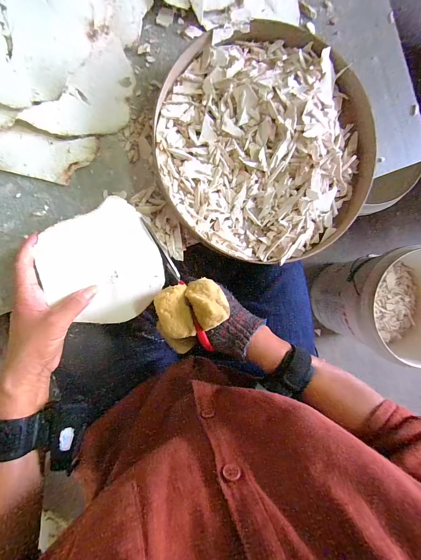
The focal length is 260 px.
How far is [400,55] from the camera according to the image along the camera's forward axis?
16.11 inches

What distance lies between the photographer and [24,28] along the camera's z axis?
29.9 centimetres

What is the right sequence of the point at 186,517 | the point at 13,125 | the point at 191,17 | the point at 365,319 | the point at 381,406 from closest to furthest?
the point at 186,517 → the point at 381,406 → the point at 13,125 → the point at 191,17 → the point at 365,319

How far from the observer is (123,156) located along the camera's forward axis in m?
0.359

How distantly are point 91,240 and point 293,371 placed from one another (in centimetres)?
28.0

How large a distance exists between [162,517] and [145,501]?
0.61 inches

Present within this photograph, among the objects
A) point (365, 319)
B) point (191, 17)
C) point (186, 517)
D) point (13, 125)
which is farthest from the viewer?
point (365, 319)

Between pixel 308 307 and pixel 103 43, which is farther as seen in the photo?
pixel 308 307

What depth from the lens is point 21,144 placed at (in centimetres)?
33.3

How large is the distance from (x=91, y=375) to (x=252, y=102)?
0.427 metres

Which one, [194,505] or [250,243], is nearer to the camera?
[194,505]

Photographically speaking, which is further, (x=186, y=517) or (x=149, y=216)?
(x=149, y=216)

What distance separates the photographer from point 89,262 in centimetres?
31.6

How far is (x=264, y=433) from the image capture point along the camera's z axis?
226 mm

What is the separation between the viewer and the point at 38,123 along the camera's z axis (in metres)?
0.328

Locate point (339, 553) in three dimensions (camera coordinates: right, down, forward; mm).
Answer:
(72, 153, 147)

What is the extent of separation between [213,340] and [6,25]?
0.427 metres

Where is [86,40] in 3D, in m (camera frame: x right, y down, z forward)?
(-0.151, -0.290, 0.320)

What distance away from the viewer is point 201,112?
351 mm

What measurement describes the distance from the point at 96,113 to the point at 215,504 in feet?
1.426

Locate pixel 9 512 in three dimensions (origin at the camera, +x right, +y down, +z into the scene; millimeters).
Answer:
(-181, 209, 237)

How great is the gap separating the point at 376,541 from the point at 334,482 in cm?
3.3

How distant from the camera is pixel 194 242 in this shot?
377 mm
